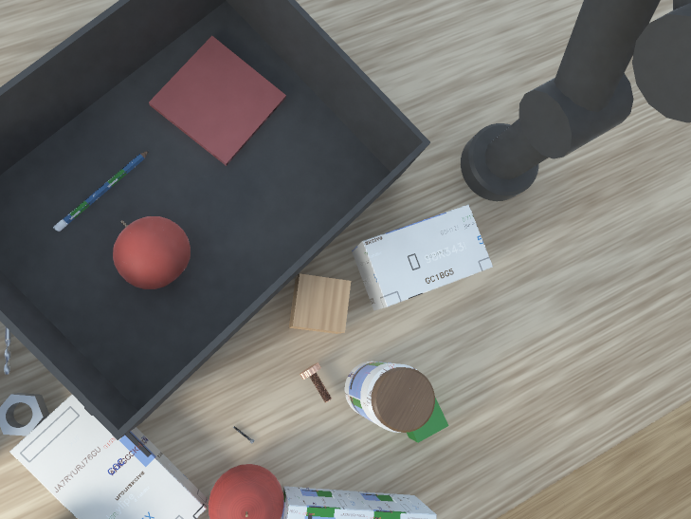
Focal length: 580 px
Operator: How far off is the tile seen at [218, 101] from the box seen at [110, 479]? A rough figure will do.
Robot: roughly 0.42 m
Operator: I'd like the distance from the camera to the box seen at [110, 479]. A rough figure will do.
Robot: roughly 0.57 m
Operator: is the camera less than 2 m away from the tile seen at [218, 101]
True or false?
Robot: true
